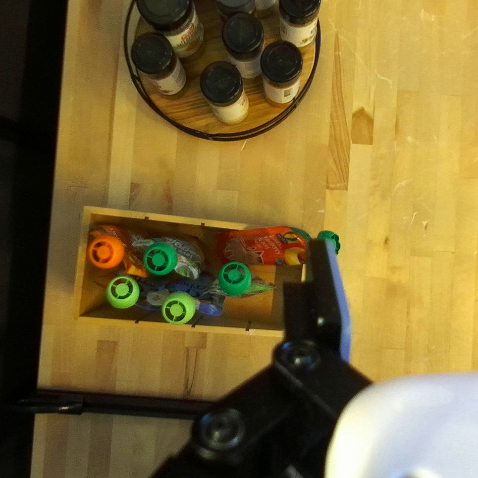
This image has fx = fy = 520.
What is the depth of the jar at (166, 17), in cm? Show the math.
Physical size ≈ 4.8 cm
Opposite edges: (151, 25), (192, 4)
Size in the image = √((192 − 151)² + (25 − 4)²) = 46 px
Depth = focal length × physical size / size in the image = 520 × 4.8 / 46 = 54.3 cm
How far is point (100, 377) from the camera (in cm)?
67.1
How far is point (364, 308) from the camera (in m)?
0.665
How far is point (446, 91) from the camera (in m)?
0.672
